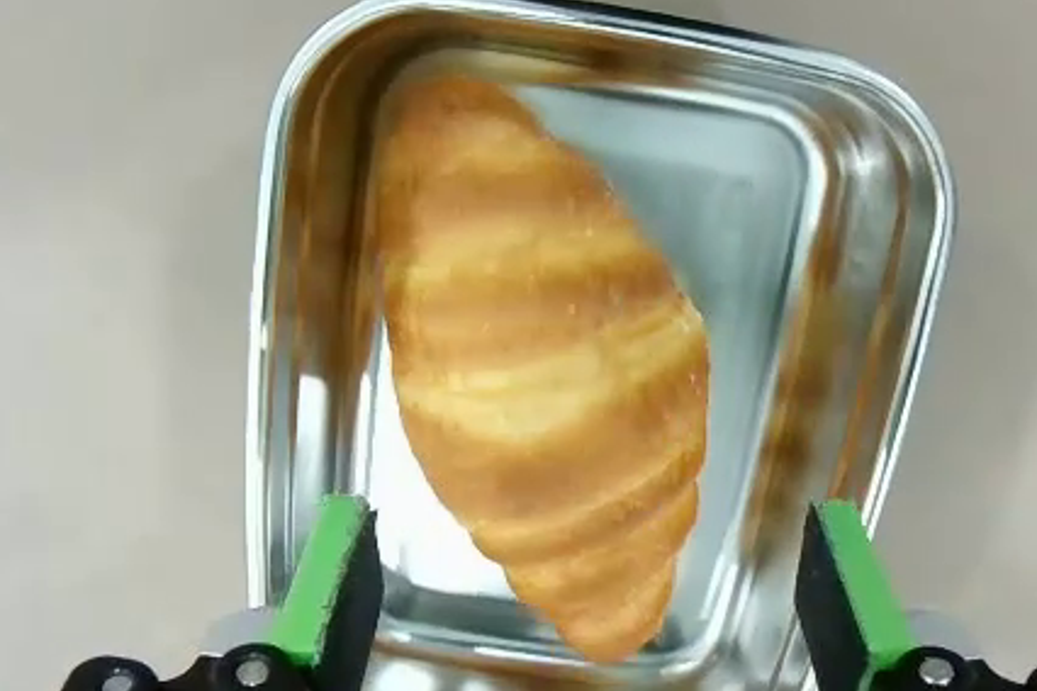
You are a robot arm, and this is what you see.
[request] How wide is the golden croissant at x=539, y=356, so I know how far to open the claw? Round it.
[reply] Around 0.07 m.
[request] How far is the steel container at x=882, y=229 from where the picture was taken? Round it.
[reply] Around 0.18 m.
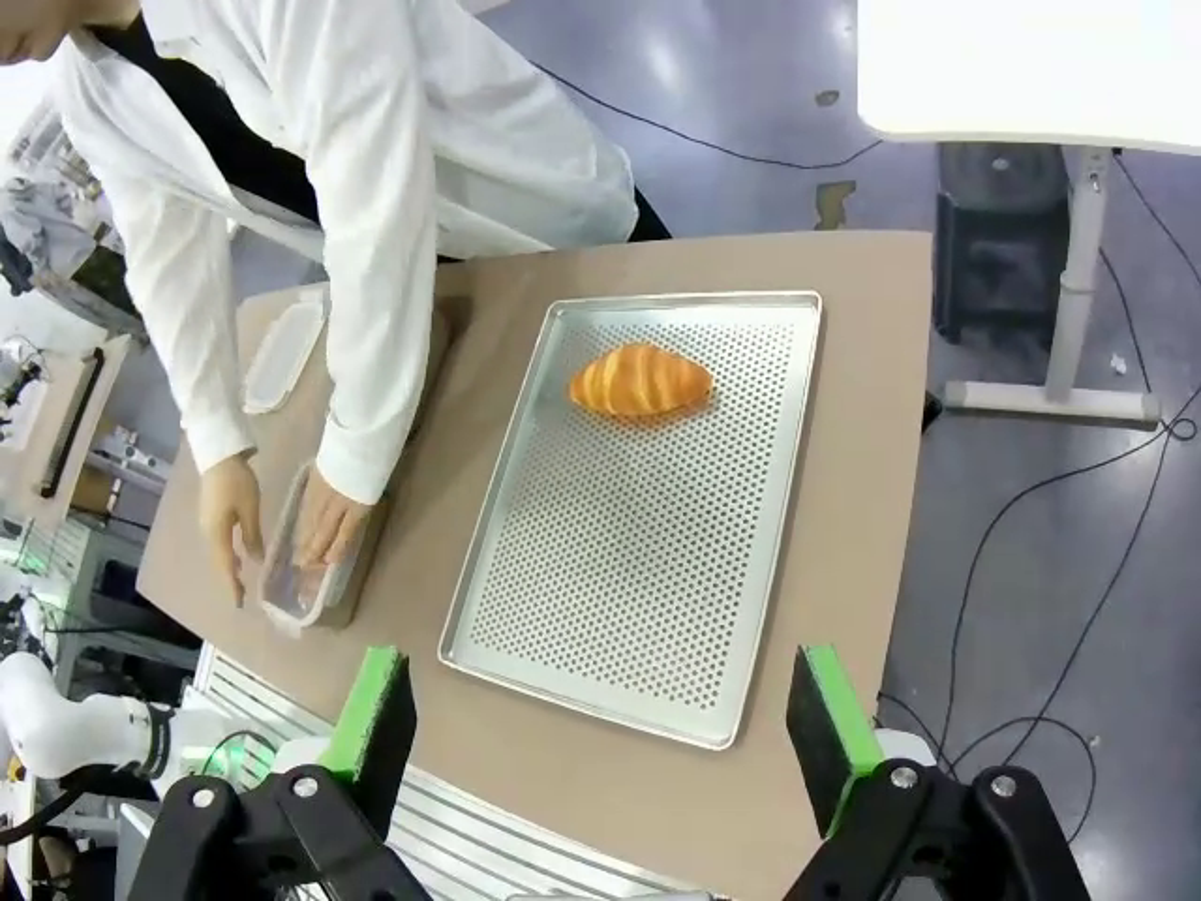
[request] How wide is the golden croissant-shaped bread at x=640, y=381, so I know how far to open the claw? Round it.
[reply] Around 0.07 m.
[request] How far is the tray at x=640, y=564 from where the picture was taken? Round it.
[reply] Around 0.59 m.
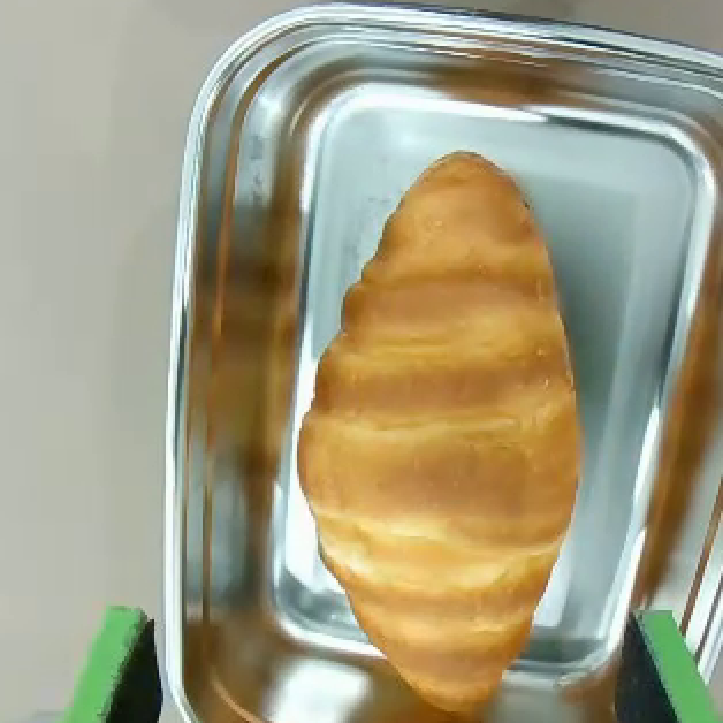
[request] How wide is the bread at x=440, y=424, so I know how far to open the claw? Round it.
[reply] Around 0.06 m.
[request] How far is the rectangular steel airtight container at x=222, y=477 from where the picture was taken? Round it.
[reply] Around 0.20 m.
